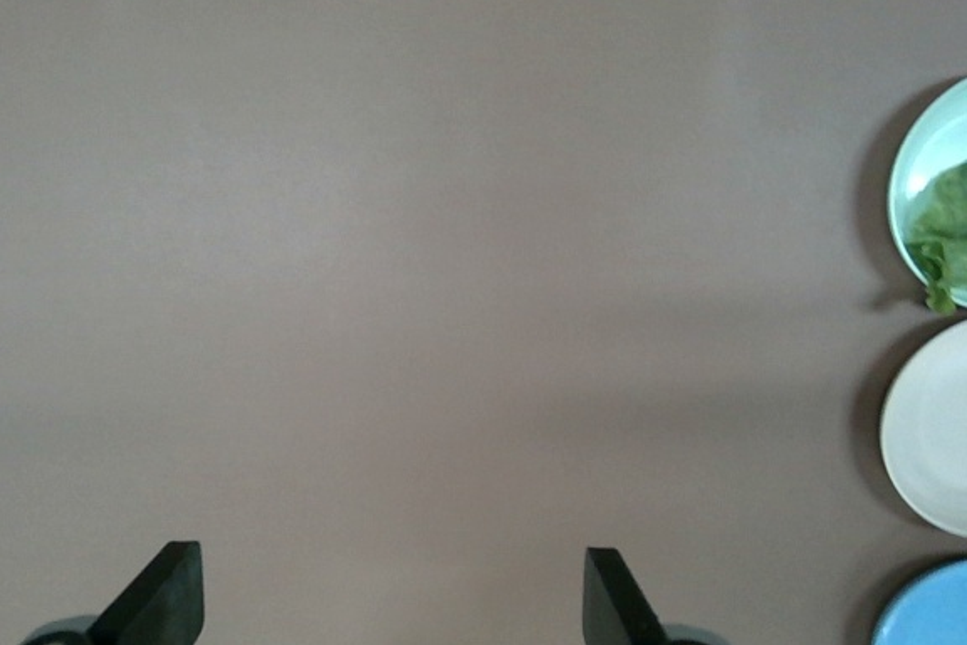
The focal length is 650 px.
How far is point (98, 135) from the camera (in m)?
0.570
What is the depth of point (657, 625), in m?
0.118
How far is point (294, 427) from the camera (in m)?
0.597
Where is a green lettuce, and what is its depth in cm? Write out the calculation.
Location: (935, 246)
Edge pixels: (935, 177), (935, 311)
Span in the image = 311 - 177 = 134 px
Actual span ~ 11.1 cm
Distance = focal length * actual span / span in the image = 650 * 11.1 / 134 = 53.8 cm
